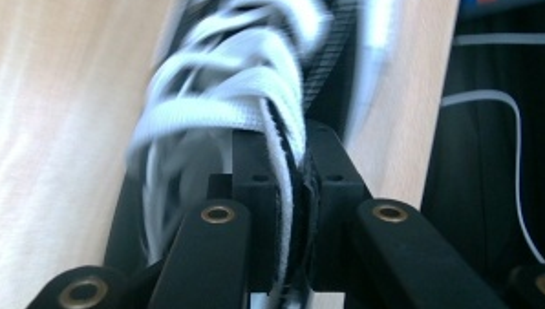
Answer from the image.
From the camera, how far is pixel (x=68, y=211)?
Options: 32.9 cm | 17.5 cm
17.5 cm
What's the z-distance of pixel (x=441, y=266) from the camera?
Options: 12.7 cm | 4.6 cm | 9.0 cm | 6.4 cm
6.4 cm
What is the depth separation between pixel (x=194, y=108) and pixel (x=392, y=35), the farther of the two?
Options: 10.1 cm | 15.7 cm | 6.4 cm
10.1 cm
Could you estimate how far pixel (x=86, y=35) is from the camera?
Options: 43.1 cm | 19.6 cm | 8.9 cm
19.6 cm
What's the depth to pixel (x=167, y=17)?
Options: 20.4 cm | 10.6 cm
20.4 cm
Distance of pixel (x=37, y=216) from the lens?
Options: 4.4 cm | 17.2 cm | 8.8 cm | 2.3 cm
17.2 cm
